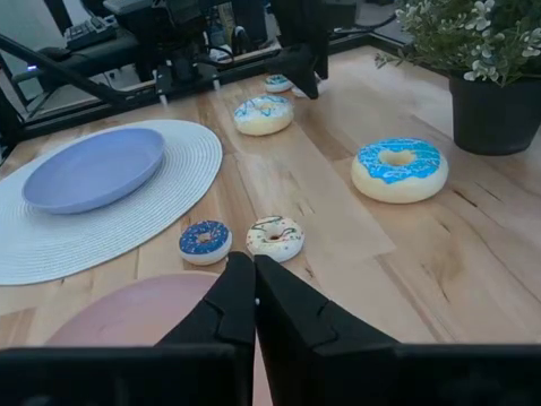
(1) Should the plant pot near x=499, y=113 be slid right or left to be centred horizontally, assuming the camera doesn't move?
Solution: left
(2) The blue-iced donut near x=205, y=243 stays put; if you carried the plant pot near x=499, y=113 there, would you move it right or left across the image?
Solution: left
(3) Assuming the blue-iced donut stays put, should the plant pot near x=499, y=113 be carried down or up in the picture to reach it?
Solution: down
